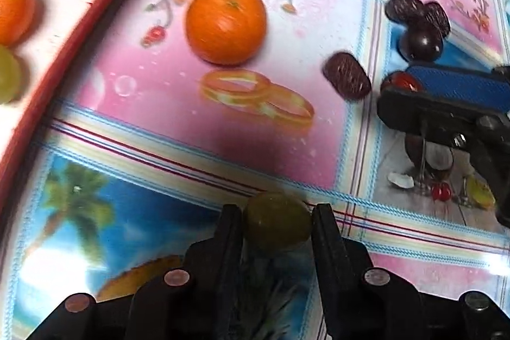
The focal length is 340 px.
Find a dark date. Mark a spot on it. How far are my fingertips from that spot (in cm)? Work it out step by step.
Where the fingertips would meet: at (274, 214), depth ≈ 13.1 cm
Dark date: at (341, 69), depth ≈ 16.0 cm
Forward = object depth − fingertip depth = 16.0 − 13.1 = 2.9 cm
Right of the fingertips ≈ 3.3 cm
Down from the fingertips ≈ -6.3 cm
Distance = √(forward² + right² + down²) = √(2.9² + 3.3² + (-6.3)²) = 7.7 cm
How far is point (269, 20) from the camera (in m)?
0.167
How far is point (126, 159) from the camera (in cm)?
12.8
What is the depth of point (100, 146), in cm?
12.5
